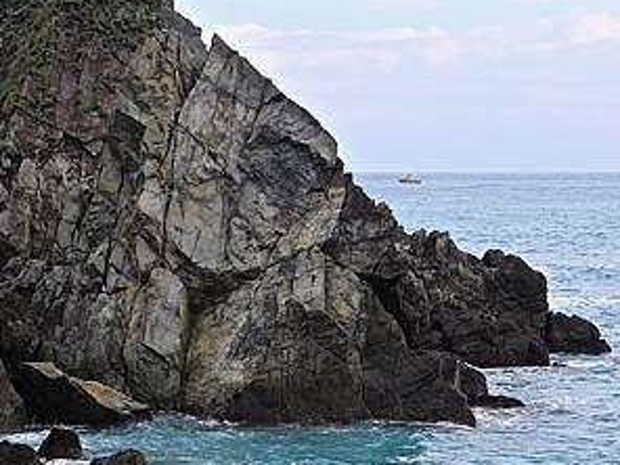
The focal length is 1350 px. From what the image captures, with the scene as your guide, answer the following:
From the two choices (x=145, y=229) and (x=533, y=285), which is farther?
(x=533, y=285)

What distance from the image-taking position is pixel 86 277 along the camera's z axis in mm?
49125

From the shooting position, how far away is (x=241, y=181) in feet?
165

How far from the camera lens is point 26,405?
152 ft

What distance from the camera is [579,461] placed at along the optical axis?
137 ft

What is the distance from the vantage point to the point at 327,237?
5024 cm

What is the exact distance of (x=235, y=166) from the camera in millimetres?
50677

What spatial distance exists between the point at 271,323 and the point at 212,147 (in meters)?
7.54

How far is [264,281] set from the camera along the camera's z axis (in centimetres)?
4884

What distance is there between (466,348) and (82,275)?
19043 mm

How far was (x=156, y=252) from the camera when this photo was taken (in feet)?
161

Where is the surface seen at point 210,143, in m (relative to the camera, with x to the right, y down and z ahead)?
(-3.77, -3.37, 51.13)

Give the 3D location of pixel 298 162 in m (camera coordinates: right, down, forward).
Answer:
(-0.44, -2.63, 50.89)

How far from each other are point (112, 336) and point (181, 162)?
24.1 feet

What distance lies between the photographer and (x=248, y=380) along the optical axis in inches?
1865

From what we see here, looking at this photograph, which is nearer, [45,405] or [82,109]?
[45,405]

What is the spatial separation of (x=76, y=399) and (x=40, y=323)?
4.45m

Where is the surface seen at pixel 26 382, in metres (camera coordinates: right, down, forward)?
(-9.88, 5.21, 46.35)

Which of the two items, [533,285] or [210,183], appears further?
[533,285]

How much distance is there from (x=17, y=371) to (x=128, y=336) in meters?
4.15

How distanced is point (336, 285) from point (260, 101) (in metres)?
7.84
